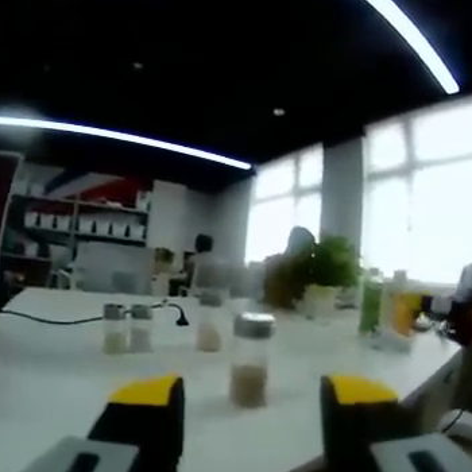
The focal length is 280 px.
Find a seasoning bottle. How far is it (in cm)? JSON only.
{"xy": [254, 328], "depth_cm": 34.6}
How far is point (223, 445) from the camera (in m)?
0.242
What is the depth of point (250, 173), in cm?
493.1
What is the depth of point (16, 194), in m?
3.683
